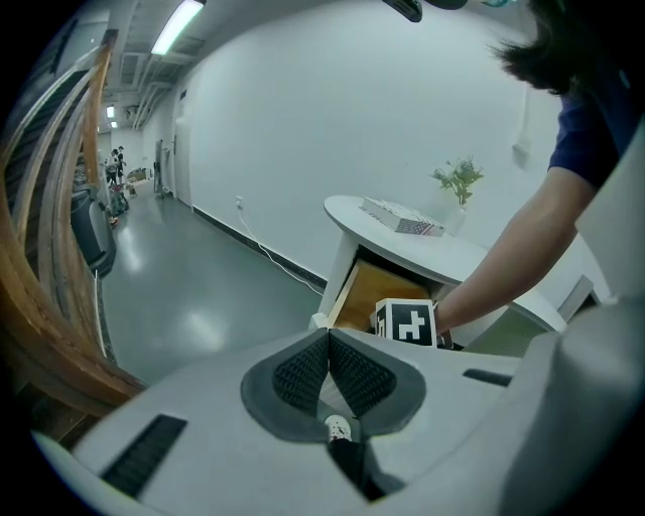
Prompt: Depth estimate for the drawer at pixel (388, 293), please. Reply in plain English.
Response: Close to 43.0 centimeters.

Prompt: Of the spot at (292, 246) and the spot at (353, 374), is the latter farther from the camera?
Response: No

Prompt: How do the spot at (407, 141) and the spot at (234, 278) compare, which is closer to the camera? Reply in plain English.
Response: That's the spot at (407, 141).

Prompt: Guess how far the spot at (402, 305) is from the lens. Reply in plain English.
Response: 17.4 centimeters, roughly.

Prompt: I want to know how far the spot at (301, 310) is from the camera. Reply in plain English.
Response: It's 99.0 centimeters away.

Prompt: Give me the depth of the spot at (265, 165). Reply in plain English.
Response: Roughly 96.4 centimeters.

